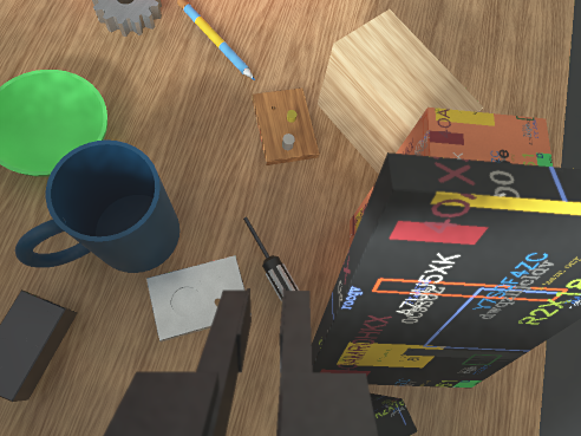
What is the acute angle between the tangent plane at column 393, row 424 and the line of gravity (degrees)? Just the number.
90

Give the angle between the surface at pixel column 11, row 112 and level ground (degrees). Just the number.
53

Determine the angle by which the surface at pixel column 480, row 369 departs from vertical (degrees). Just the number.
17

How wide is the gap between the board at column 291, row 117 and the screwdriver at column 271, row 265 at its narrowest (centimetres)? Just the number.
5.3

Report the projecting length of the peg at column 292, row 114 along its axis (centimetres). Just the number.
0.7

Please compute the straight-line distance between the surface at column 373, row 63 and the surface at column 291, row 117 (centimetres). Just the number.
8.9

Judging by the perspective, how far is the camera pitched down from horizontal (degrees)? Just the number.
71

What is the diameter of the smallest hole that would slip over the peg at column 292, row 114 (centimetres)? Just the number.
0.8

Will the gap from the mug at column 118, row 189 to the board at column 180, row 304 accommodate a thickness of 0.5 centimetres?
yes

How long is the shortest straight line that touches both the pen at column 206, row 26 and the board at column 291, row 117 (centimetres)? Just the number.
1.6

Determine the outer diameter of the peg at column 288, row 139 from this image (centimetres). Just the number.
1.0

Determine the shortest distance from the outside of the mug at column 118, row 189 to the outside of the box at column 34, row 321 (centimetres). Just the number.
2.1

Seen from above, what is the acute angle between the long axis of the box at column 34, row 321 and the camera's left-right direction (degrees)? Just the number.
68

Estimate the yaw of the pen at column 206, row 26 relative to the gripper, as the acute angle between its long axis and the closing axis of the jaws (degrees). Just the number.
48

